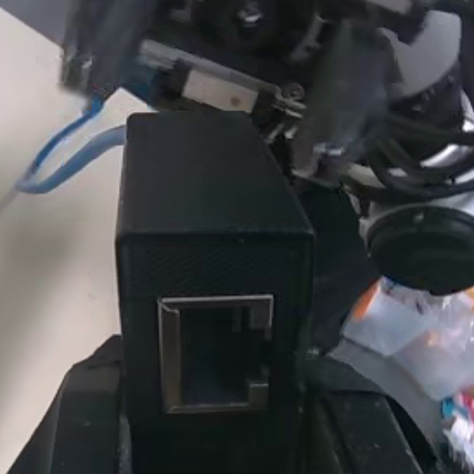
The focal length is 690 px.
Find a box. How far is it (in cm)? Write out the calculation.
Pixel: (211, 390)
Edges: (125, 368), (298, 368)
Span in the image = 298 - 125 = 173 px
True span ≈ 1.9 cm
Distance = focal length · true span / span in the image = 690 · 1.9 / 173 = 7.6 cm
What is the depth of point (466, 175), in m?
0.306
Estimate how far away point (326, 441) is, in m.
0.074
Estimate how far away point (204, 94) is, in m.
0.180
